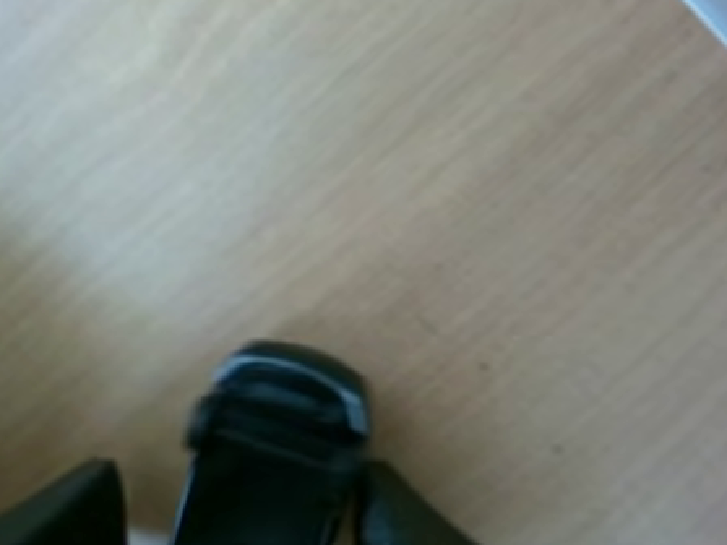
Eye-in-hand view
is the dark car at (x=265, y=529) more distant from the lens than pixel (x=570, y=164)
No.
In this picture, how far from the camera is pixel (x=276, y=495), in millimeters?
Approx. 100 mm.
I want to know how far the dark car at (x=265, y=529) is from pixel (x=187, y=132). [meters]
Approx. 0.079 m.
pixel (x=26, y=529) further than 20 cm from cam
No.
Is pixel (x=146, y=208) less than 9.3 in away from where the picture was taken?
Yes.
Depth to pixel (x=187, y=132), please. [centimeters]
Approx. 12.9 cm.
